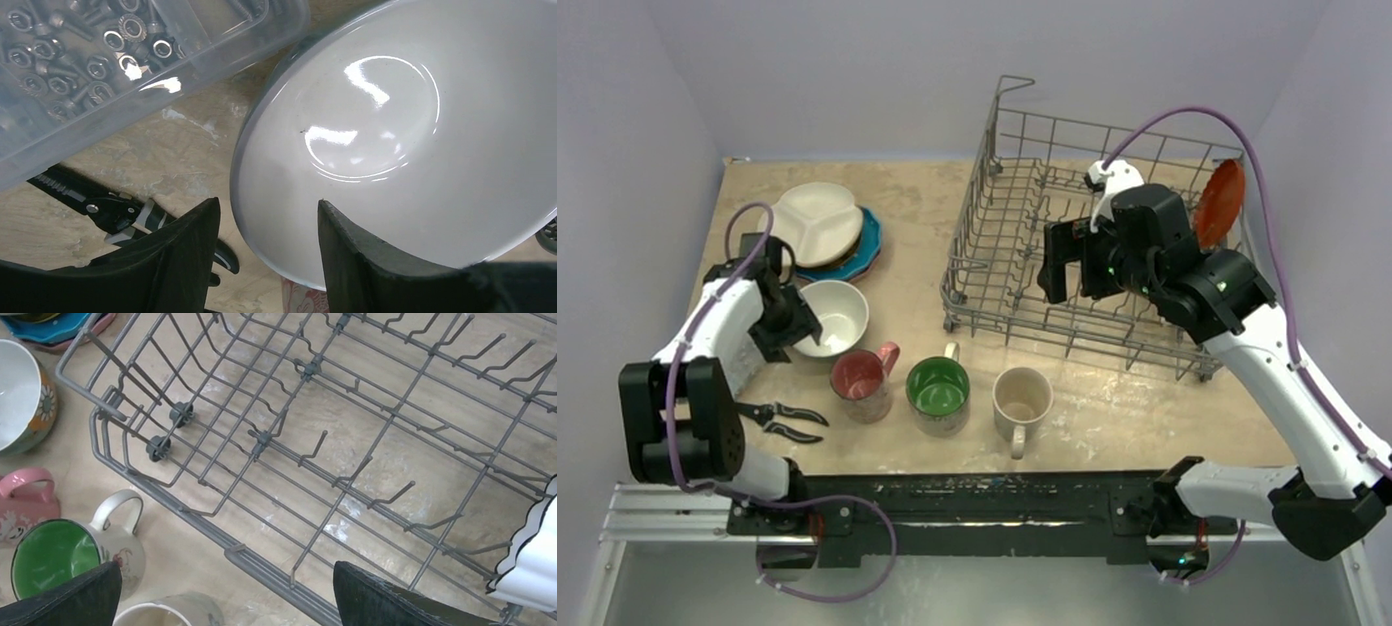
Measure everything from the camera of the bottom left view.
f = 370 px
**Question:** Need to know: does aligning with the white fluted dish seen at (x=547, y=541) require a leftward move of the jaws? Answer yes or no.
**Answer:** No

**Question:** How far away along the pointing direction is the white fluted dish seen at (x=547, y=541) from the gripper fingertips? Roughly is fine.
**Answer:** About 7 cm

